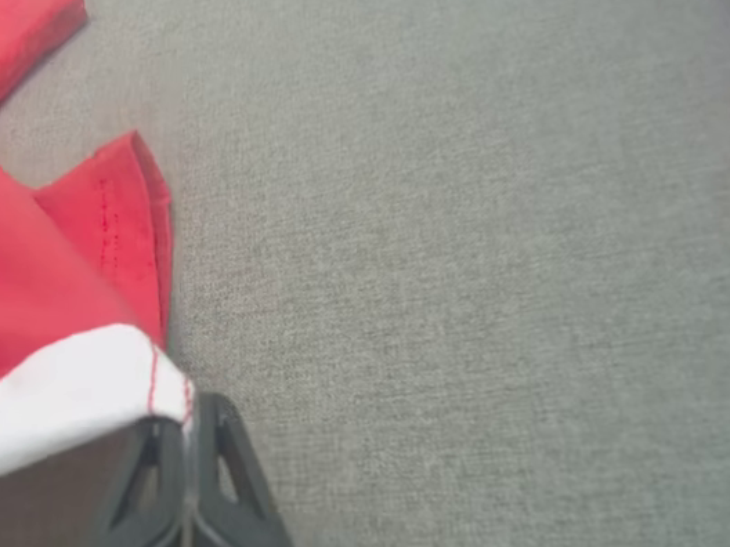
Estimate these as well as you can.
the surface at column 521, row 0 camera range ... 9.2 inches
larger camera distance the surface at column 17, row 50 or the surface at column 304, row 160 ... the surface at column 17, row 50
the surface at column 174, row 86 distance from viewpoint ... 9.7 inches
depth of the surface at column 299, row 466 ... 6.0 inches
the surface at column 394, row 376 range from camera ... 6.4 inches
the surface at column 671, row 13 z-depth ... 8.5 inches
